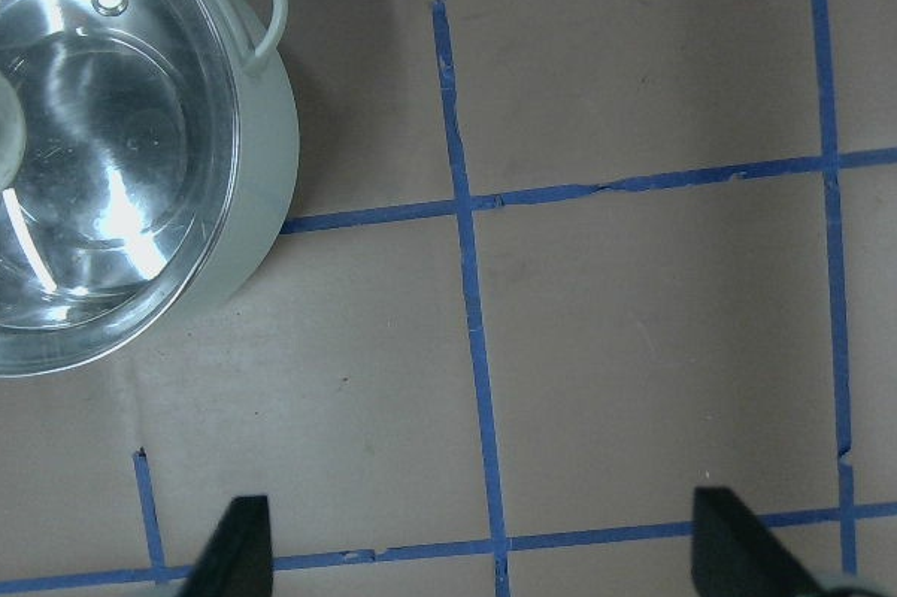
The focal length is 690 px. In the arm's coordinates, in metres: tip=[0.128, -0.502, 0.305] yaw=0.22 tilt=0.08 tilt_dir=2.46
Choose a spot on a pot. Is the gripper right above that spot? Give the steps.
Pot: pixel (121, 135)
Where the gripper would land: (469, 320)
Error right in the image ≈ -0.207 m
Error up in the image ≈ 0.123 m
Image right, in the arm's axes = (cos(yaw), sin(yaw)) = (cos(0.22), sin(0.22)) = (0.976, 0.218)
Image up, in the arm's axes = (-sin(yaw), cos(yaw)) = (-0.218, 0.976)
Move = error right · image right + error up · image up = -0.207 · (0.976, 0.218) + 0.123 · (-0.218, 0.976) = (-0.229, 0.075) m
Goal = tip + move = (0.128, -0.502) + (-0.229, 0.075) = (-0.101, -0.427) m
Distance to move = √((-0.229)² + 0.075²) = 0.241 m
Lined up (within 0.02 m)? 0.241 ≥ 0.02, so no
